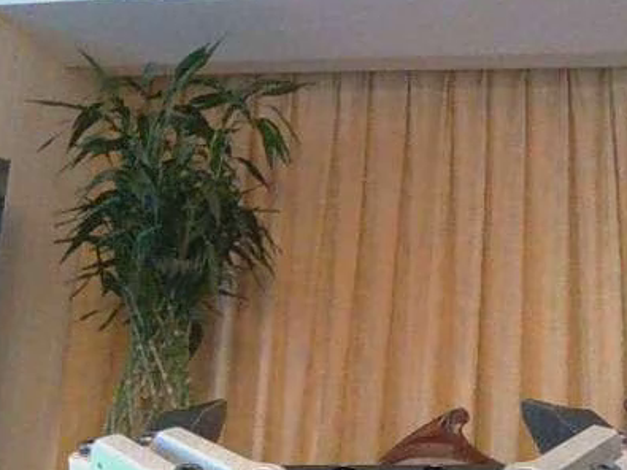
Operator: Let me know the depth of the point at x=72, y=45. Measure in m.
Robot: roughly 2.8 m
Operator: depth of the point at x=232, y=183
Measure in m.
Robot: roughly 2.3 m
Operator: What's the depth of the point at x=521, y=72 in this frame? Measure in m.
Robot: roughly 2.8 m
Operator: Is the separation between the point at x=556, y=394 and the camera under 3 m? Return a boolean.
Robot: true
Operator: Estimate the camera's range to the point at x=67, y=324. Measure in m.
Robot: roughly 2.9 m
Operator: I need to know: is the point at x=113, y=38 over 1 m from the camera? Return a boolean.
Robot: true
